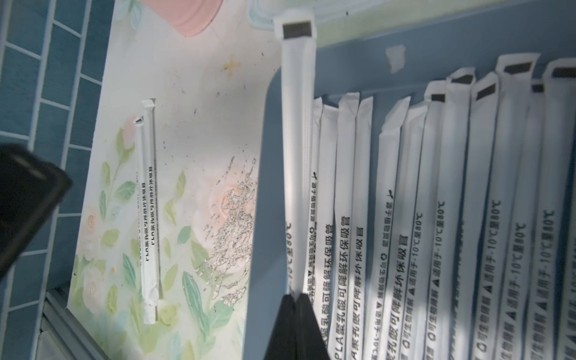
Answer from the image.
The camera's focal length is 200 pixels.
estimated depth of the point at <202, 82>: 234 mm
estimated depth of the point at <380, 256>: 127 mm
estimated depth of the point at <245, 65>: 206 mm
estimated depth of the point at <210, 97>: 226 mm
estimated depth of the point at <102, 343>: 297 mm
